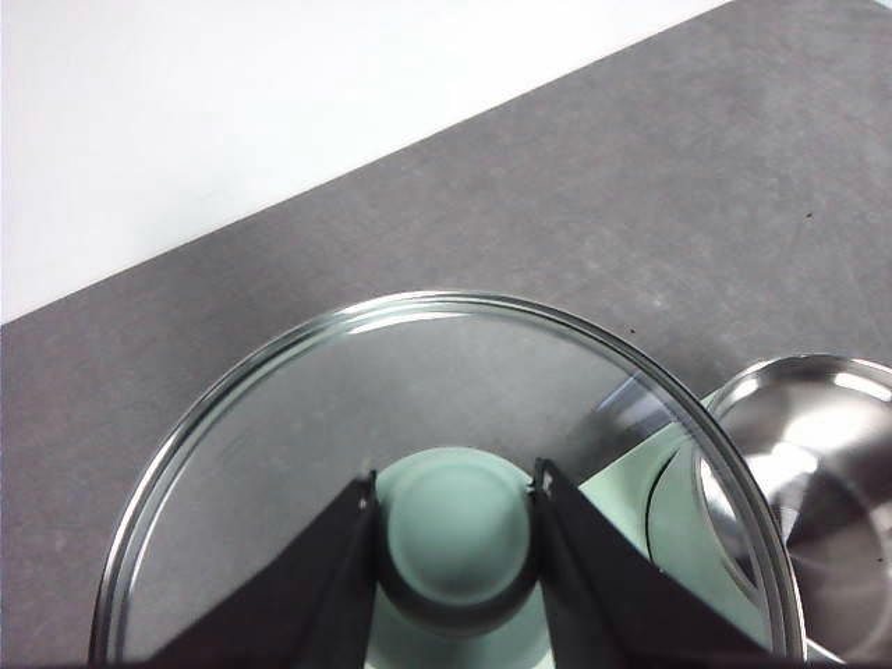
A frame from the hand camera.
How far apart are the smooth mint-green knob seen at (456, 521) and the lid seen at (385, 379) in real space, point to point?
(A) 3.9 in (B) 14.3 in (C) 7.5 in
B
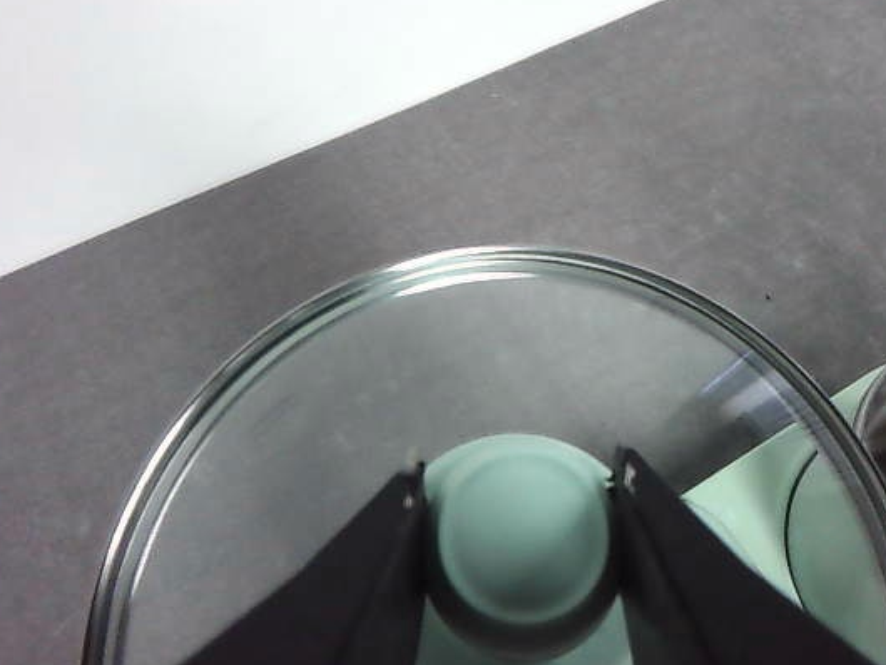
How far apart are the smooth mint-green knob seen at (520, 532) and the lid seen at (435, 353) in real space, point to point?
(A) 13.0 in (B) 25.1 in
A
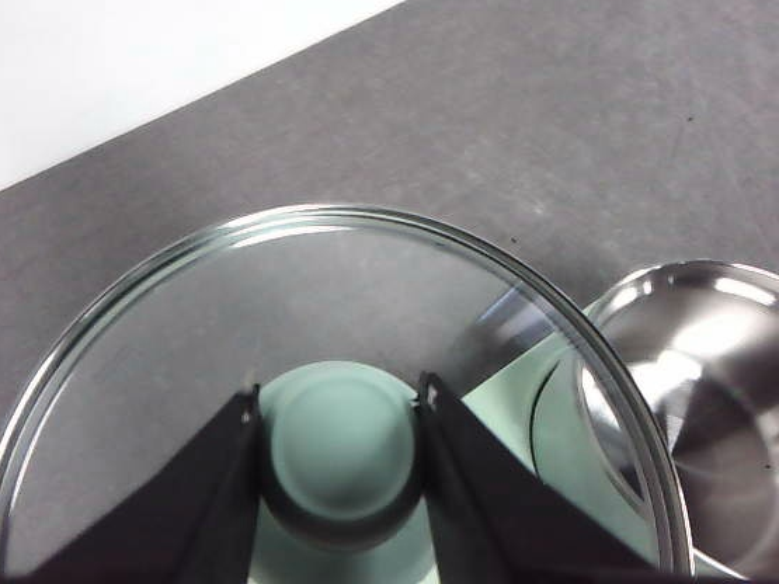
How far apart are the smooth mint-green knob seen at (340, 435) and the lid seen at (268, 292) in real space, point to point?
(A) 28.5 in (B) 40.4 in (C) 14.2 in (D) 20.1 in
C
